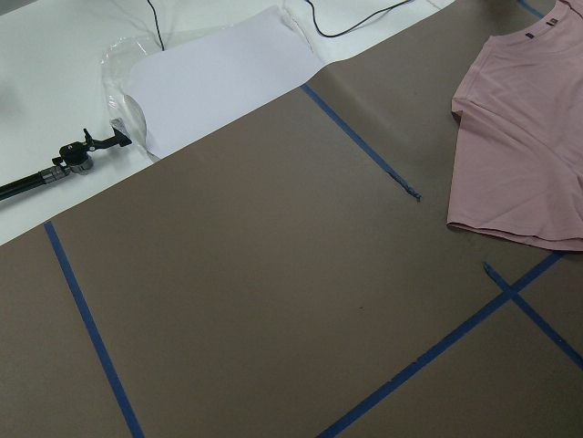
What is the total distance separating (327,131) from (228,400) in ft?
1.195

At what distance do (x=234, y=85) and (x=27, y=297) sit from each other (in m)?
0.487

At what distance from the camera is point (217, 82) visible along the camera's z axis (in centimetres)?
78.5

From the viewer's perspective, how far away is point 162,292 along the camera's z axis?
492 mm

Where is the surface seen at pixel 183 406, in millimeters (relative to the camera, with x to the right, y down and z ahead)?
(-110, 188, 430)

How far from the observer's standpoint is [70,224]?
21.44 inches

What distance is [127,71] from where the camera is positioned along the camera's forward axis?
0.816m

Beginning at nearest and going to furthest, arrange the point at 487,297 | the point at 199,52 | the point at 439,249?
1. the point at 487,297
2. the point at 439,249
3. the point at 199,52

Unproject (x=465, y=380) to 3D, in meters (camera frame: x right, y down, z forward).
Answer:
(0.175, 0.160, 0.425)

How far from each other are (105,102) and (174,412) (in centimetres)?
59.0

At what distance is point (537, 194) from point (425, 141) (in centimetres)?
15.2

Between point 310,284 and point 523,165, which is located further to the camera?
point 523,165

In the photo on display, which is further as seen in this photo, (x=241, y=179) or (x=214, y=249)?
(x=241, y=179)

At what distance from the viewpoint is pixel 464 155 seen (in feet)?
1.829

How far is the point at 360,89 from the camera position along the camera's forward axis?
625 mm

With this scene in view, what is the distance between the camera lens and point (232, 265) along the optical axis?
1.648 ft

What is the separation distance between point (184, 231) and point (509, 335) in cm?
38.8

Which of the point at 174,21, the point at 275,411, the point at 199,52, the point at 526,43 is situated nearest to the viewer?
the point at 275,411

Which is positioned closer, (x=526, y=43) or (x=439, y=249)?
(x=439, y=249)

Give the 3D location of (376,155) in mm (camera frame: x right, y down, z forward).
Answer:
(113, -88, 567)

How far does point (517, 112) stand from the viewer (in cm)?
58.6

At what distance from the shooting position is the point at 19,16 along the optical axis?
92.9 centimetres

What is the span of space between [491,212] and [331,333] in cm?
24.6
